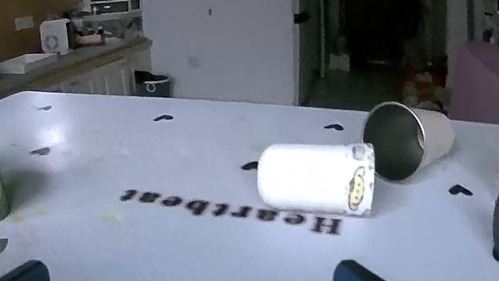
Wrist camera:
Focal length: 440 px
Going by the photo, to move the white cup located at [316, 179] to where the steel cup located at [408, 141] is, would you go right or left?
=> Right.
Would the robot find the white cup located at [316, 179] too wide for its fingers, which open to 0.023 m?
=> Yep.
